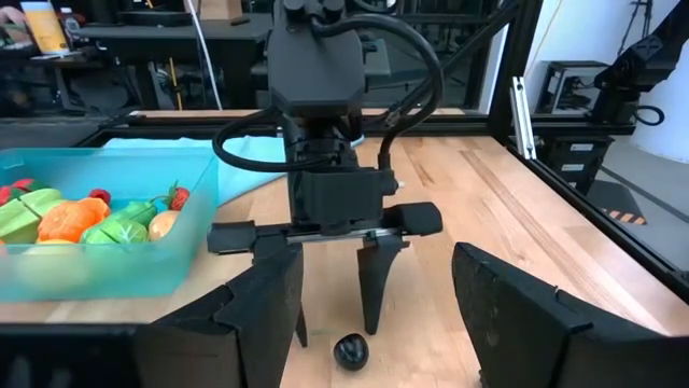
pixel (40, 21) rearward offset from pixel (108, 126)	3 ft
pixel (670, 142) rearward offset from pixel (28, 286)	7 ft
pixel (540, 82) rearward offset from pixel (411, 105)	8 ft
